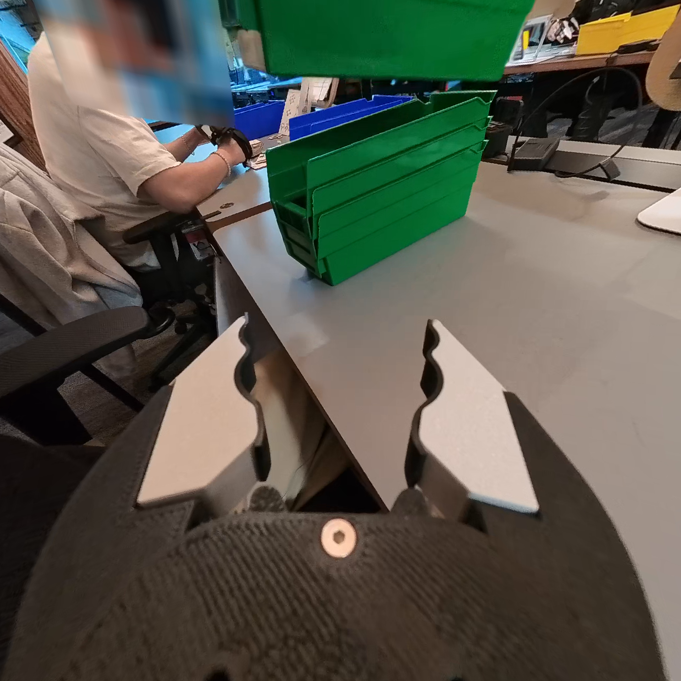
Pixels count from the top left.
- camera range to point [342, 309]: 35.4 cm
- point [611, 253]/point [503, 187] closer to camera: Point [611, 253]
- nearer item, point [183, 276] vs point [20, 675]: Point [20, 675]
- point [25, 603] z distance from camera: 4.6 cm
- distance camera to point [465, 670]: 3.7 cm
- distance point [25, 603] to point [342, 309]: 32.3 cm
